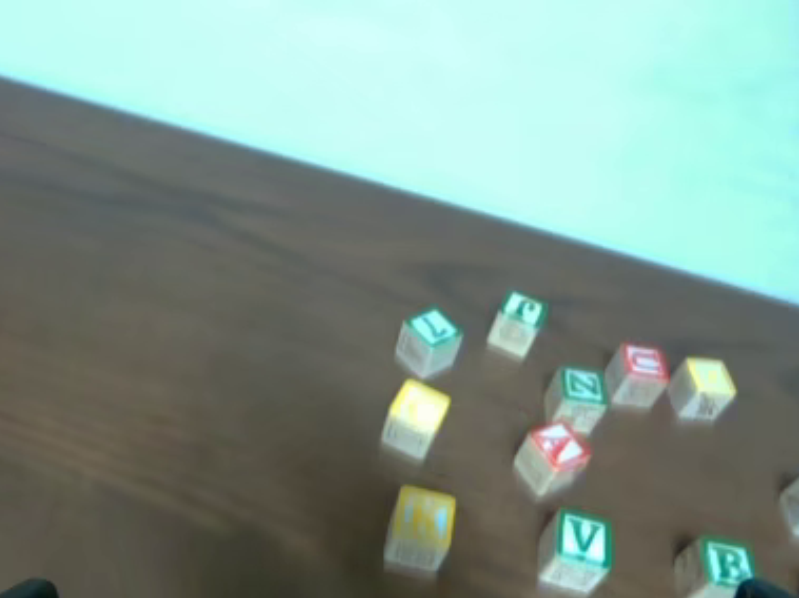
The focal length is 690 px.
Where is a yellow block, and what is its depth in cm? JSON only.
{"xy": [418, 409], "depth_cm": 40.0}
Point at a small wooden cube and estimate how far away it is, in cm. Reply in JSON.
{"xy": [433, 335], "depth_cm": 44.0}
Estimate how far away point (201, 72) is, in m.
0.56
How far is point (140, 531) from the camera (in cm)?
35.3
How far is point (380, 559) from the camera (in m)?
0.37
